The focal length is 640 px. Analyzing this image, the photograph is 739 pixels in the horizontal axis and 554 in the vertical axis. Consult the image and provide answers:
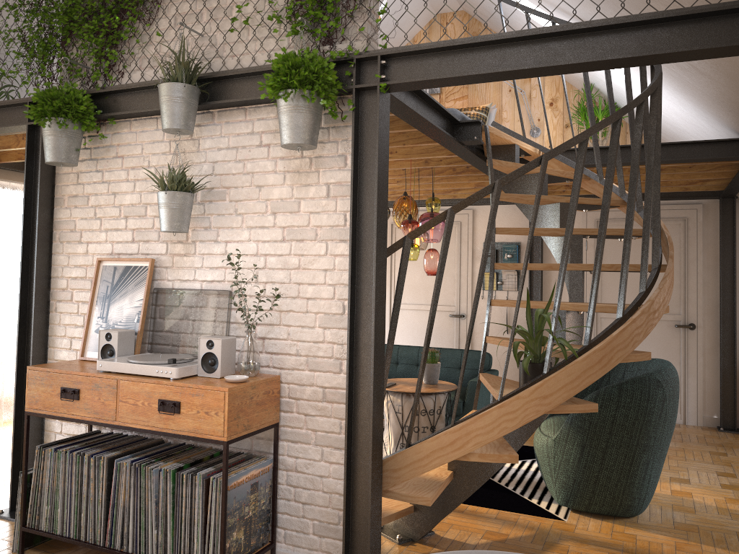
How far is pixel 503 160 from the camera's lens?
462cm

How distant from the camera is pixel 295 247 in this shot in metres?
3.21

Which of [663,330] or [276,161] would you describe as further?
[663,330]

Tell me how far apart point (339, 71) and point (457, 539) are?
262cm

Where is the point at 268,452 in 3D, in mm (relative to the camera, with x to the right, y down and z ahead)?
(-511, 1022, 3221)

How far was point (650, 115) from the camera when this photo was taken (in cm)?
350

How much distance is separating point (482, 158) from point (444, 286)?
10.6 feet

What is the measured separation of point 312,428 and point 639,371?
97.4 inches

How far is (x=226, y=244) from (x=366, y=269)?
848 millimetres

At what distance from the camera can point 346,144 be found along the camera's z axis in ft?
10.3

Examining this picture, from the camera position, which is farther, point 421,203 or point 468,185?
point 421,203

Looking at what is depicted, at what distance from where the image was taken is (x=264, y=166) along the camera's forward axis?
3315 millimetres

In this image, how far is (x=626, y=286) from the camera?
3191 mm

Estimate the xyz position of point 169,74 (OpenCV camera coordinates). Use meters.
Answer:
(-1.05, -0.92, 3.34)

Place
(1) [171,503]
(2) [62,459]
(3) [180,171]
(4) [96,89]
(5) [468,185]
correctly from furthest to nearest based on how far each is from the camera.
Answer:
(5) [468,185] → (4) [96,89] → (3) [180,171] → (2) [62,459] → (1) [171,503]

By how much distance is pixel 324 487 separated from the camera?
10.1ft

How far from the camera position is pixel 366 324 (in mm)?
2994

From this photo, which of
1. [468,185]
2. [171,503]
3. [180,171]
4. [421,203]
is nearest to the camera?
[171,503]

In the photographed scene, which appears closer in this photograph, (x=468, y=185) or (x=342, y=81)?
(x=342, y=81)

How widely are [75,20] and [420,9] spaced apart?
482cm

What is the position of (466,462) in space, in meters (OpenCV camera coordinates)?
(0.52, 1.14, 3.42)

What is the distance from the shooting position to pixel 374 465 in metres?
2.92

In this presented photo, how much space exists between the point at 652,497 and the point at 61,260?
416cm
